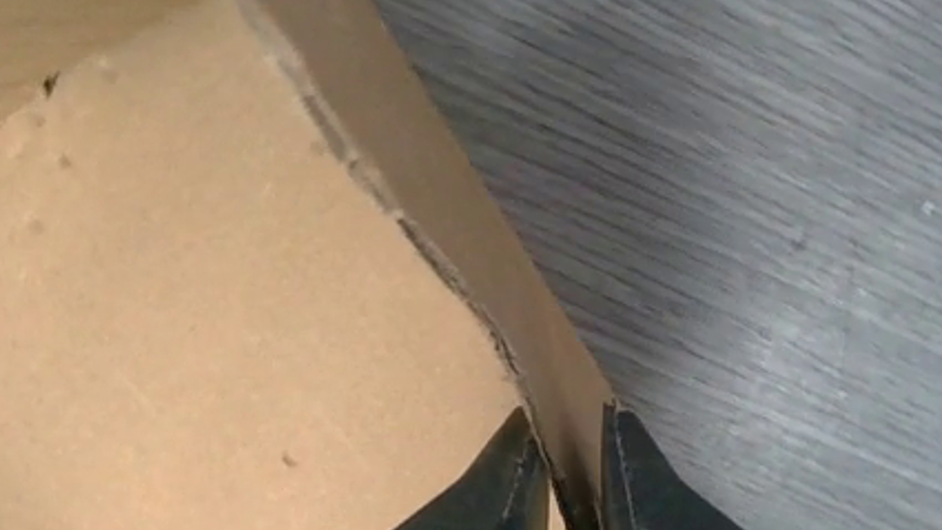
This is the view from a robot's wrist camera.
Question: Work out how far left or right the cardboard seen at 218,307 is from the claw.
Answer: Left: 2.8 in

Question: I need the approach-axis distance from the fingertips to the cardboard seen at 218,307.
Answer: Roughly 1.2 in

